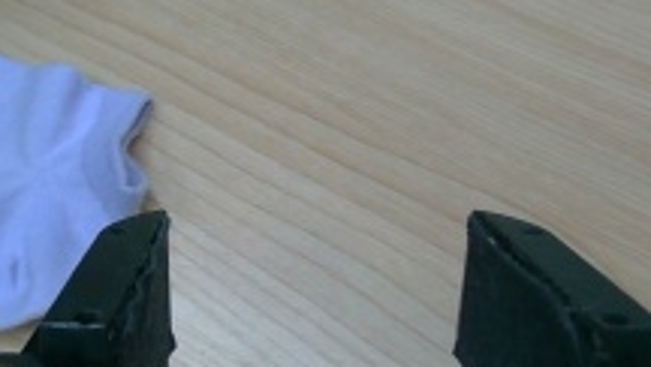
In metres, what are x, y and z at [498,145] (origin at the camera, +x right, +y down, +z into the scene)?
(0.053, -0.011, 0.213)

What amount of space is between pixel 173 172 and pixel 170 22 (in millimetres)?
77

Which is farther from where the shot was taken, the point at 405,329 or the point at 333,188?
the point at 333,188

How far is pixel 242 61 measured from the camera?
9.61 inches

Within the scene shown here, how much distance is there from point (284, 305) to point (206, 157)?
2.43 inches

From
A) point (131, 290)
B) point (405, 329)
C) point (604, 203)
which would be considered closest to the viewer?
point (131, 290)

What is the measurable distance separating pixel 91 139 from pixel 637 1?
0.649 feet

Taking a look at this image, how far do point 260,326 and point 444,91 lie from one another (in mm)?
103

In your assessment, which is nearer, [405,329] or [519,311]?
[519,311]

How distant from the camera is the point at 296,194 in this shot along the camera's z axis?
0.206 metres

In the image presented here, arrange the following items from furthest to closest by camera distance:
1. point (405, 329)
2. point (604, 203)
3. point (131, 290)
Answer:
point (604, 203), point (405, 329), point (131, 290)

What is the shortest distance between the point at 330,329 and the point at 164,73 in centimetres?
12.1

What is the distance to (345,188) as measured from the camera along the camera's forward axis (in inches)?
8.14

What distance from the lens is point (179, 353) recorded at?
177 mm

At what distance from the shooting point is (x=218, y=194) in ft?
0.683

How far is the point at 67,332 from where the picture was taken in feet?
0.220

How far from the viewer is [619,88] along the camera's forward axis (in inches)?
8.82

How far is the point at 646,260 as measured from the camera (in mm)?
186

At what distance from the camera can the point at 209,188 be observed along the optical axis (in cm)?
21.0

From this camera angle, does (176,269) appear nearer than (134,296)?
No

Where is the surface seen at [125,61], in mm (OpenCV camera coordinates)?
(-78, -47, 249)

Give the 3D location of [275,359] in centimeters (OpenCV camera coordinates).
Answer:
(-1.4, 4.8, 17.4)

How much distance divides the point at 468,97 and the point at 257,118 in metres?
0.071
